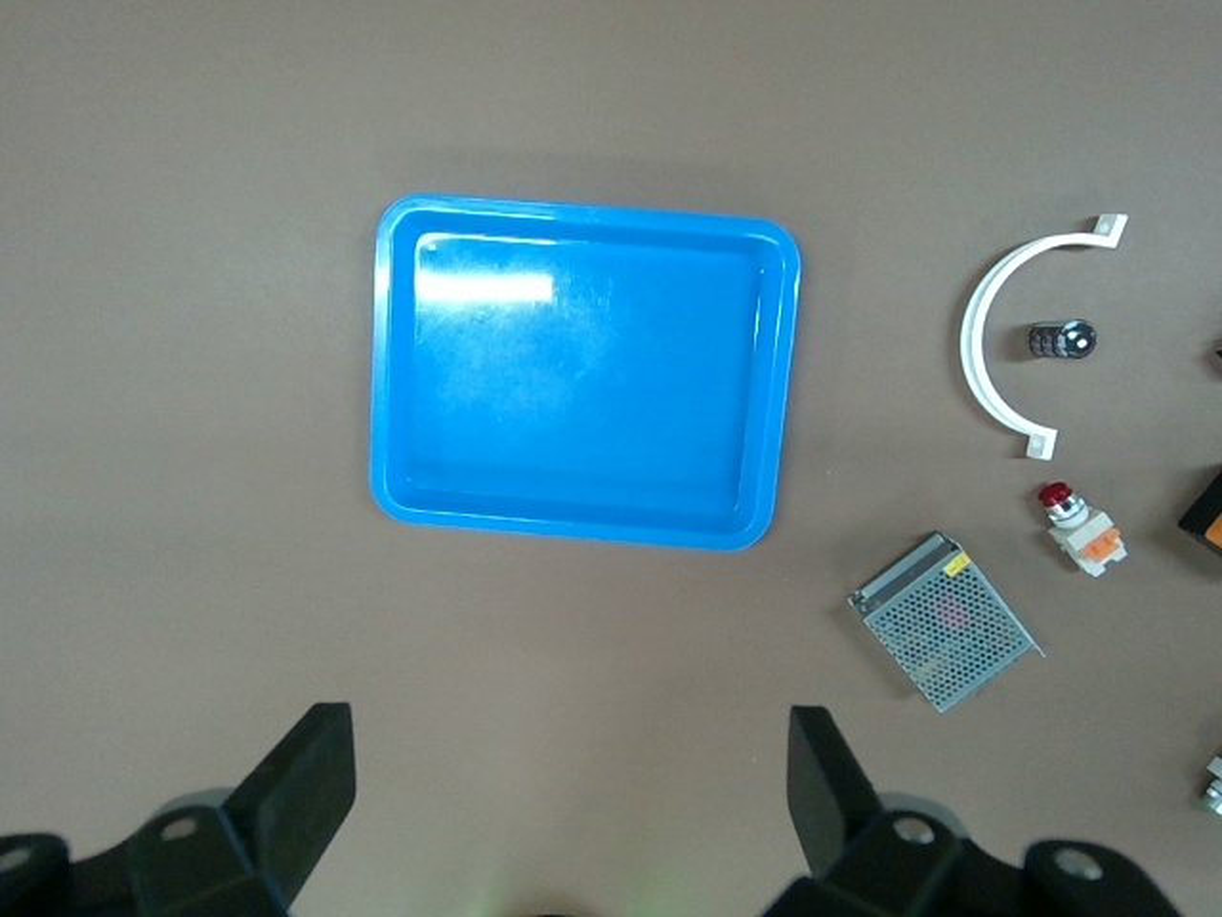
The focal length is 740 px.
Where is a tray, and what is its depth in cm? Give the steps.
Location: (583, 362)
Opposite edges: (373, 356), (784, 387)
Span in pixels = sqrt((784 - 373)^2 + (387 - 356)^2) = 412 px
True span ≈ 33.3 cm
Depth = focal length * true span / span in pixels = 740 * 33.3 / 412 = 59.8 cm
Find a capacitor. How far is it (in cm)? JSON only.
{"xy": [1072, 339], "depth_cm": 56.0}
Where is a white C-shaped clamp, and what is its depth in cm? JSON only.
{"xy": [1041, 438], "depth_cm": 60.2}
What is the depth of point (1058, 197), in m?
0.588
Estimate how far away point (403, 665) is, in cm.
66.8
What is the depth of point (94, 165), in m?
0.601
